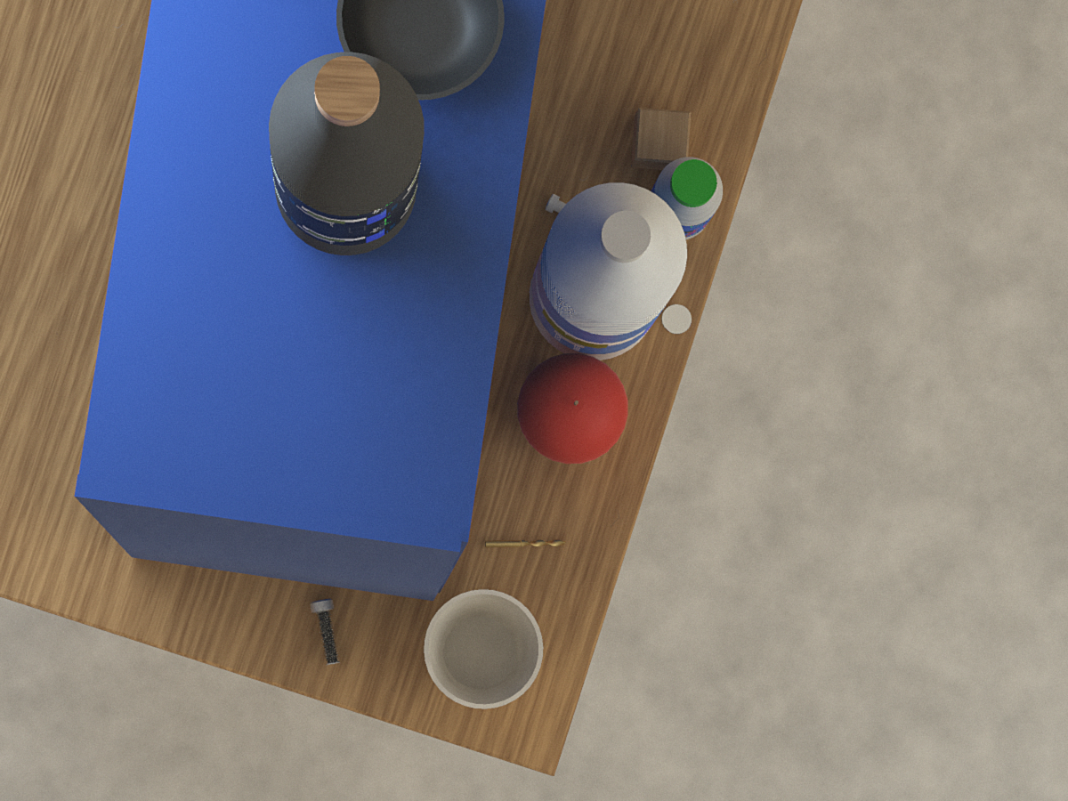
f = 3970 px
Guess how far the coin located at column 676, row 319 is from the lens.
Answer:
About 2.72 metres.
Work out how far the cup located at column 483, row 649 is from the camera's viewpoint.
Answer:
2.69 metres from the camera.
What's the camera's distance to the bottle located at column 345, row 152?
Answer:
Roughly 1.89 metres.
